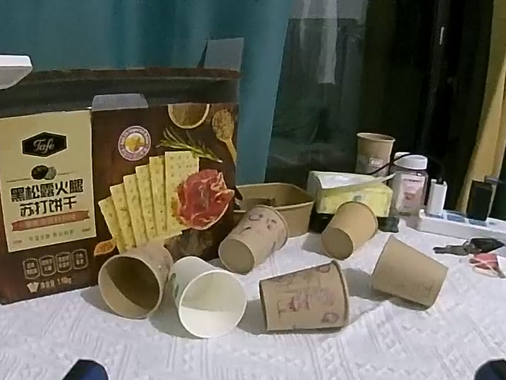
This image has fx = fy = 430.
The estimated width of the printed brown cup at (308, 299) is 61 mm.
The breadth of the white cup at (210, 299) is about 83 mm.
The estimated depth of the white cup at (210, 299) from the camera is 432 mm.
End to end, the printed brown cup at (308, 299) spans about 87 mm.
The distance of the brown cracker box at (84, 172) from the printed brown cup at (308, 299) is about 283 mm.
